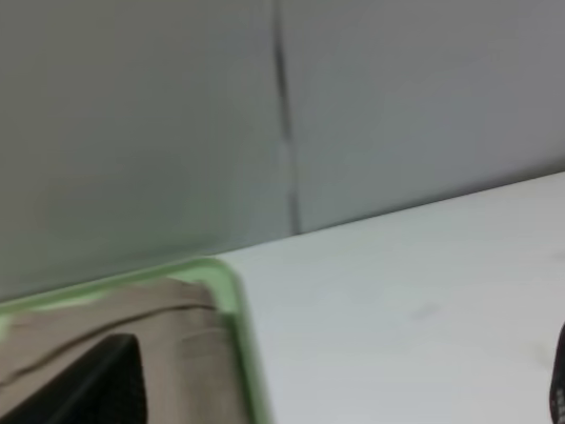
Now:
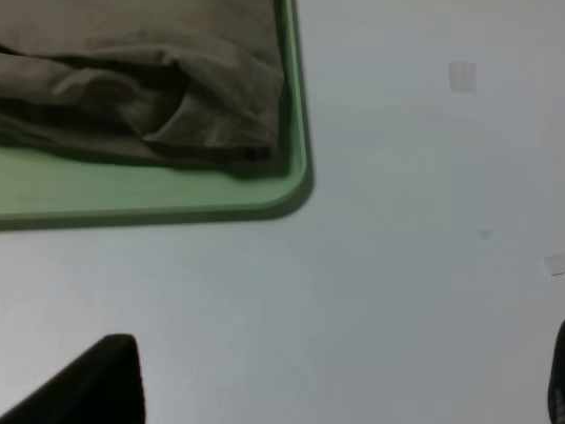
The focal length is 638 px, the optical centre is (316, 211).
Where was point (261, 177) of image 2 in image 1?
out of view
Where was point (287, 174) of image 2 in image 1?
out of view
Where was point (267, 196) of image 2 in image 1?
out of view
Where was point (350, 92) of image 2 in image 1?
out of view
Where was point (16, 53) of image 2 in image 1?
out of view
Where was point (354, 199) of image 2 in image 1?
out of view
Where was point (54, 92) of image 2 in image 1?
out of view
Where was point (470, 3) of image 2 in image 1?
[442, 357]
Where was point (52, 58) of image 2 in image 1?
out of view
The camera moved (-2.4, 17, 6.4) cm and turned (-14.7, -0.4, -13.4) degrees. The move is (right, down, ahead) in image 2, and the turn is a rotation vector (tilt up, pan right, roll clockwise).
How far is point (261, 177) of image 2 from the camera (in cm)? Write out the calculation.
In image 1: out of view, so can't triangulate
Depth ≈ 41.2 cm
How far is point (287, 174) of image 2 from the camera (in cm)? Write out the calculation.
In image 1: out of view, so can't triangulate
Depth ≈ 41.5 cm
